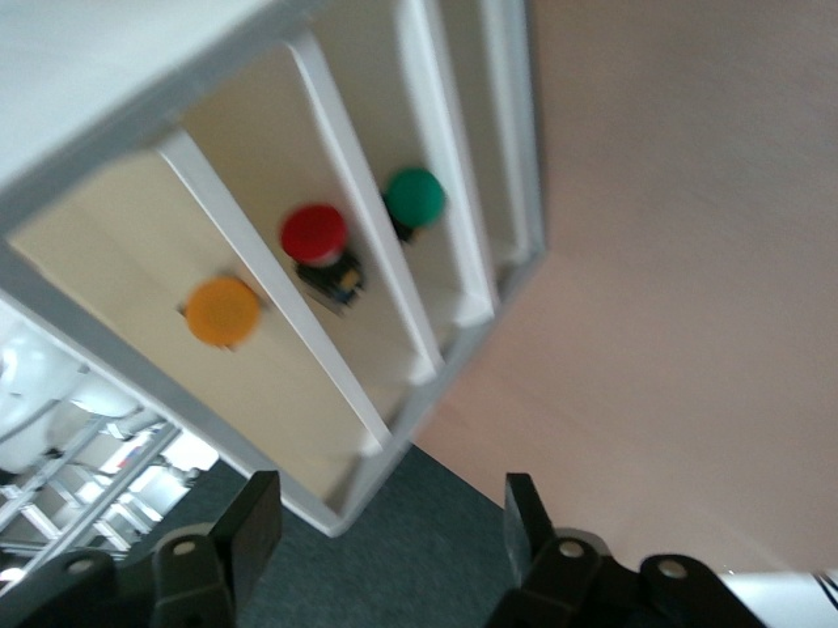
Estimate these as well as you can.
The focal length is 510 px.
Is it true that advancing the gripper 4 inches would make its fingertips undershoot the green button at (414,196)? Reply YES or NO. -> YES
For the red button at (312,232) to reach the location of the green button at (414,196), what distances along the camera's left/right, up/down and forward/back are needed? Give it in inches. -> right by 2.3 inches, up by 1.1 inches, forward by 1.3 inches
